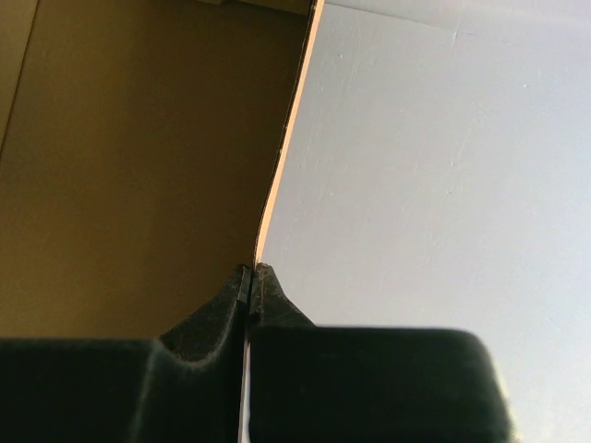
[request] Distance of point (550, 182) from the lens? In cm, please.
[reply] 55.6
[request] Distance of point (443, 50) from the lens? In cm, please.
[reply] 53.9
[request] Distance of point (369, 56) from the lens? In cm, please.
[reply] 55.5
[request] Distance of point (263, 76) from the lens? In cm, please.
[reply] 16.4
